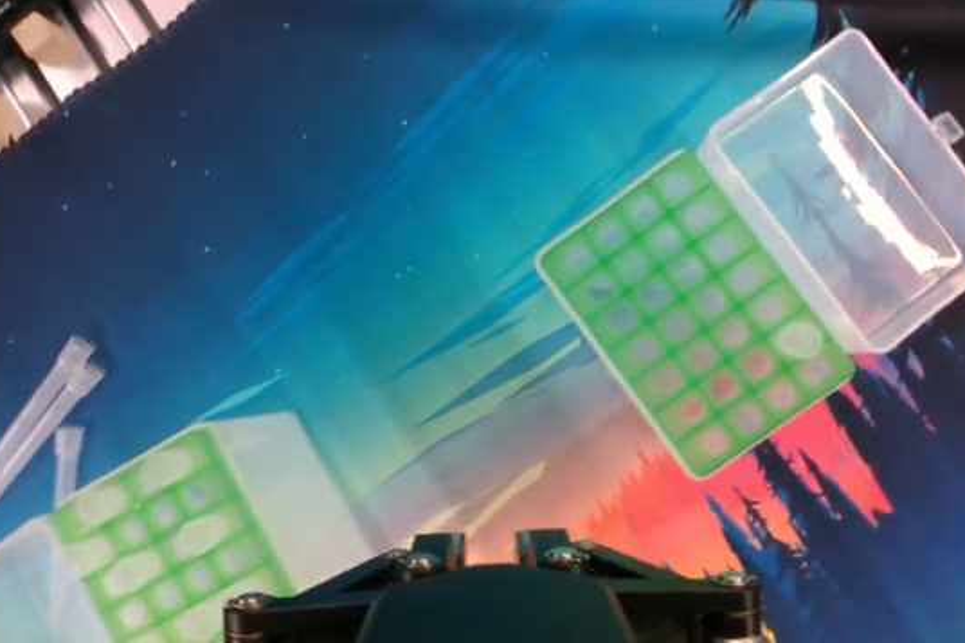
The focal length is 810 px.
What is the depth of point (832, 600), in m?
0.485
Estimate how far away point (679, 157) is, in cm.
36.0
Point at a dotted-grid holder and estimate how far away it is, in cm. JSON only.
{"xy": [159, 532], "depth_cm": 37.2}
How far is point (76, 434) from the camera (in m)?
0.516
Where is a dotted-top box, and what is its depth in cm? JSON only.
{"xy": [683, 301], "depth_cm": 35.9}
